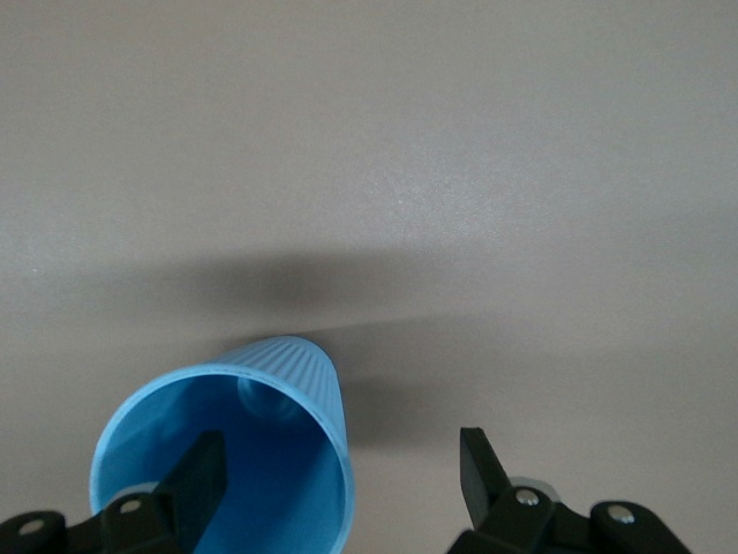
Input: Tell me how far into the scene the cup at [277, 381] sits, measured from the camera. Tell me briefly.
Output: 5.3 inches.
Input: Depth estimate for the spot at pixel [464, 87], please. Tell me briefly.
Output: Looks like 9.0 inches.
